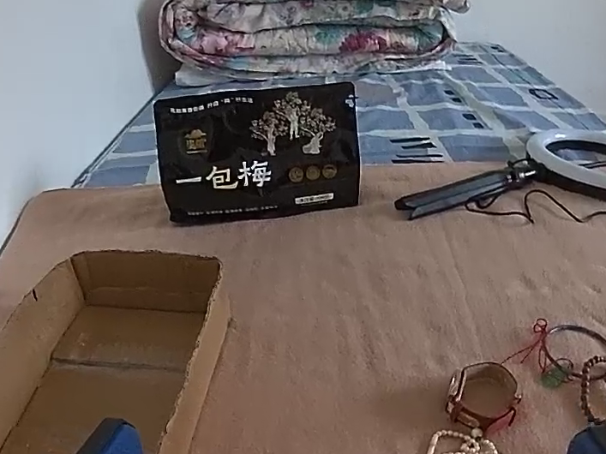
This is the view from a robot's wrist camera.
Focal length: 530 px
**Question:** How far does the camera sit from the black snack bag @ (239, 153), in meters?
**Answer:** 0.588 meters

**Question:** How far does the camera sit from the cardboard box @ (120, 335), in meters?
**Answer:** 0.444 meters

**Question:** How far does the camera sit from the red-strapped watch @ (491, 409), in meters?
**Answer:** 0.380 meters

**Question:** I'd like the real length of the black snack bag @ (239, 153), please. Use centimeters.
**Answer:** 23.4 centimeters

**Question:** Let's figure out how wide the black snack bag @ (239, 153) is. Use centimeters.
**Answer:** 14.9 centimeters

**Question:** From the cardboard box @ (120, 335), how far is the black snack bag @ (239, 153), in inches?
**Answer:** 10.0 inches

